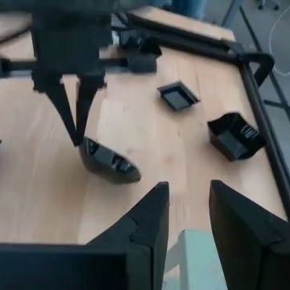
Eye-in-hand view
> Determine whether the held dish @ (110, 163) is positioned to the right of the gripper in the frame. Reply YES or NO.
NO
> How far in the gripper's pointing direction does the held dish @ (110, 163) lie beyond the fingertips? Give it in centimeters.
roughly 17.3 cm
